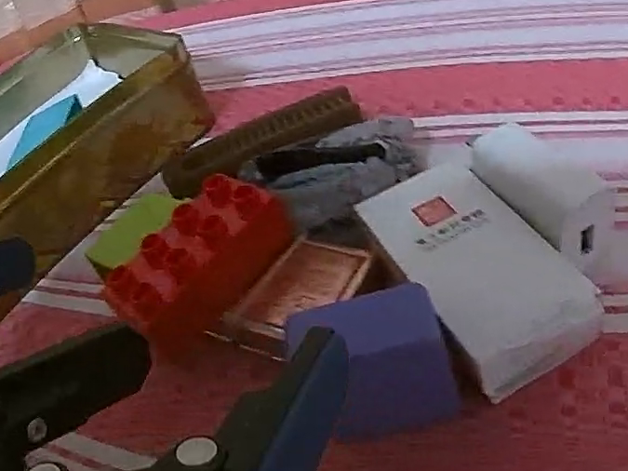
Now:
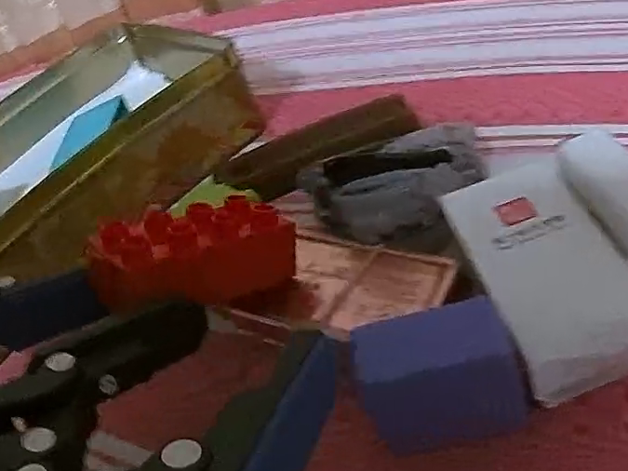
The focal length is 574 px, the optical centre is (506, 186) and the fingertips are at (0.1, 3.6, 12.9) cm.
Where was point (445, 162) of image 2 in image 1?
[376, 156]
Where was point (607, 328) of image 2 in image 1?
[550, 315]
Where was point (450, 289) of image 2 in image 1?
[364, 280]
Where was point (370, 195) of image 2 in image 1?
[301, 189]
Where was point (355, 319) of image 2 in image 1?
[279, 311]
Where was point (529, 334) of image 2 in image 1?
[459, 321]
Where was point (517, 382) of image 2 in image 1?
[448, 367]
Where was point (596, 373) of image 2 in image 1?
[539, 361]
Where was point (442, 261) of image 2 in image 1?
[360, 253]
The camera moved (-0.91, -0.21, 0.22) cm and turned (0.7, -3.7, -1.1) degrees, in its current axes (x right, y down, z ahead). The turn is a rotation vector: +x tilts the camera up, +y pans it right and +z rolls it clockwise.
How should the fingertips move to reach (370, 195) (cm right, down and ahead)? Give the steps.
Match in image 1: (301, 189)
Lens distortion: too large to triangulate
Depth by eye: about 19.5 cm
Right of the camera = (x - centre x) * depth / focal length = (370 - 506) * 19.5 / 574 = -4.6 cm
Down from the camera = (y - centre y) * depth / focal length = (195 - 186) * 19.5 / 574 = 0.3 cm
Offset = (right, down, depth) - fingertips = (-4.6, 0.3, 19.5) - (0.1, 3.6, 12.9) = (-4.7, -3.3, 6.6) cm
Between the fingers? no
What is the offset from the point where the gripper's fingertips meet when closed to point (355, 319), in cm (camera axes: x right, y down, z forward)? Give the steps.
Match in image 1: (279, 311)
Lens distortion: too large to triangulate
Depth by eye: about 16.7 cm
Right of the camera: about -4.6 cm
Down from the camera: about 4.0 cm
Offset = (right, down, depth) - fingertips = (-4.6, 4.0, 16.7) - (0.1, 3.6, 12.9) = (-4.7, 0.4, 3.8) cm
Between the fingers? no
